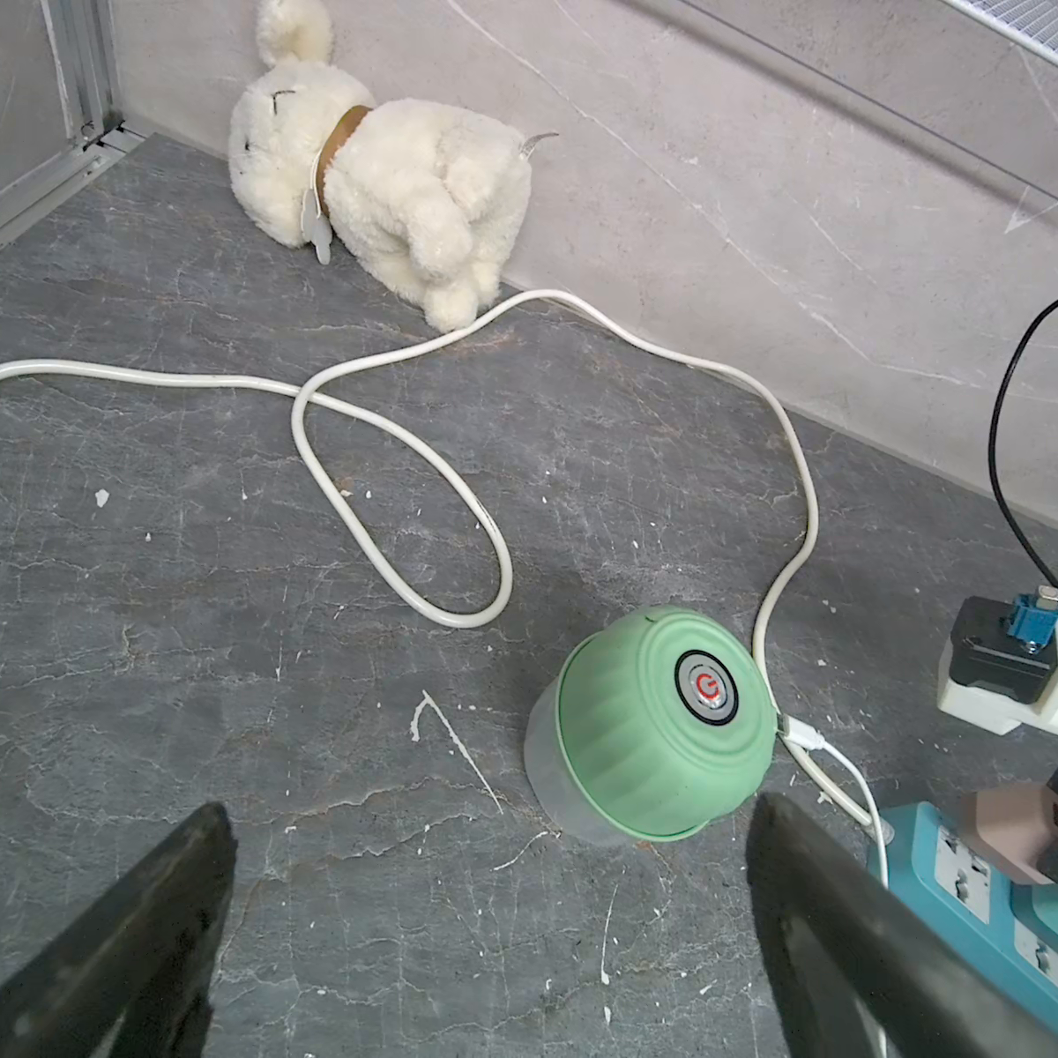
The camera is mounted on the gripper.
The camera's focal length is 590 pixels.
[request] If the arm reached for the image centre instead of the teal power strip, which way would it need to shift to reach the teal power strip, left or right?
[a] right
[b] left
[reply] a
[request] In a pixel editor, which arrow, left or right, would you hold to drag a marker placed on the mint green grinder over to the teal power strip?
[a] right
[b] left
[reply] a
